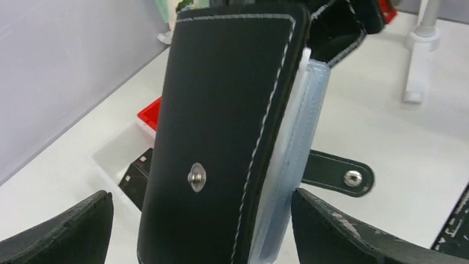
Is the card holder seen at (237, 47) to your left, gripper-wise? True or false?
Answer:
false
Tell me the distance from the viewpoint to the card holder seen at (237, 47). Use cm. Tell me briefly.
Answer:
Looks like 10.7 centimetres.
